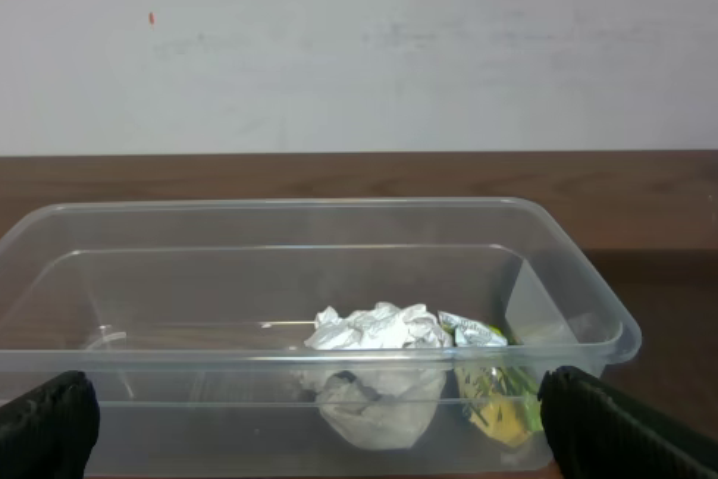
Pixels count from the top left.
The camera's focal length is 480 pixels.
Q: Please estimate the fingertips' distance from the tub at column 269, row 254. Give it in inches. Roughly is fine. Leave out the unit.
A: 9
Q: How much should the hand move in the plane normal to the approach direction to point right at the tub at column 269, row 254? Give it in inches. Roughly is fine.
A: 1 to the left / 3 down
